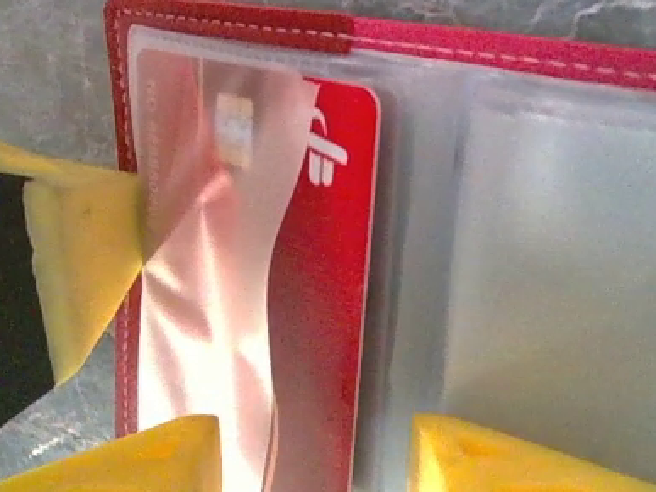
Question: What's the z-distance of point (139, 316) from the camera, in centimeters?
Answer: 13.9 cm

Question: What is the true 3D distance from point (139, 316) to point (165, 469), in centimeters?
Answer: 6.7 cm

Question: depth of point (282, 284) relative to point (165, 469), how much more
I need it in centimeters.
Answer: 3.2 cm

